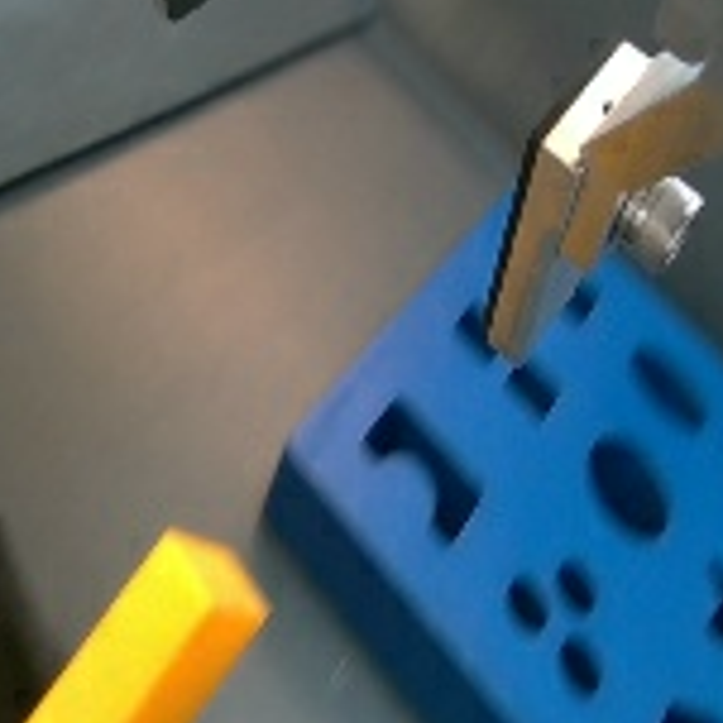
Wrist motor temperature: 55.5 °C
- How far from the camera would you say the surface at 40,553 is (centimeters)? Tell me briefly.
- The camera is 31.5 centimetres from the surface at 40,553.
- distance camera the surface at 93,591
(Unit: centimeters) Tell me briefly.
- 31.6 centimetres or so.
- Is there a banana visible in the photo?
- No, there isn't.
- Which one is more distant from the lens: the board at pixel 375,596 or the surface at 280,198? Tell me briefly.
- The surface at 280,198 is further.
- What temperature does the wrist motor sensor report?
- The wrist motor sensor reports 55.5 °C.
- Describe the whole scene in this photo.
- A blue block with variously shaped holes sits on a dull grey-brown surface. A metallic gripper finger with a silver screw reaches in from the upper right, over the block. A yellow-orange bar with a squared end comes in from the lower left, and a grey panel is at the upper left.
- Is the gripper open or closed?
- It is open.
